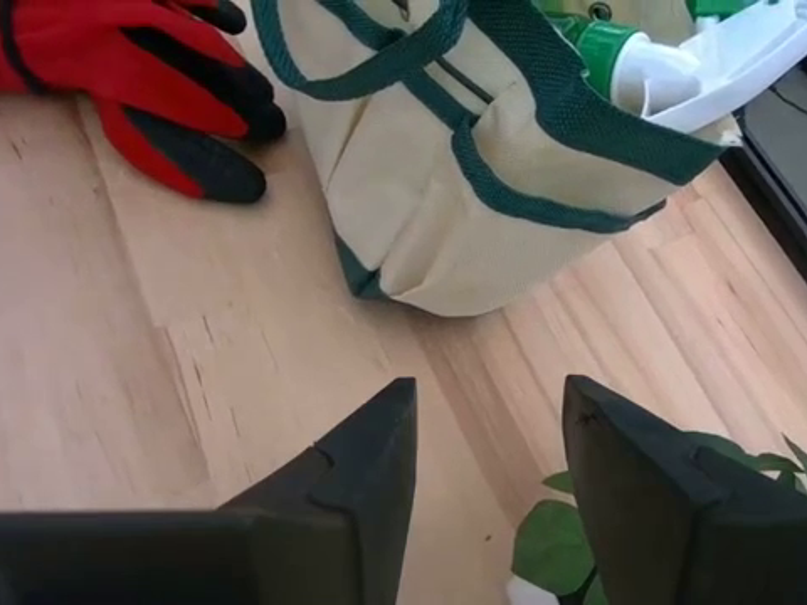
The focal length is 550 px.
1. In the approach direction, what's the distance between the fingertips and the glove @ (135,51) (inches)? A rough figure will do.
7 inches or so.
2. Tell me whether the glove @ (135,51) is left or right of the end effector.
For the glove @ (135,51), it's left.
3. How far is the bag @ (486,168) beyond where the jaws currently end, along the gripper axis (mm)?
The bag @ (486,168) is 99 millimeters ahead.
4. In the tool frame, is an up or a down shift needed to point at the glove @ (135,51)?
Shift up.
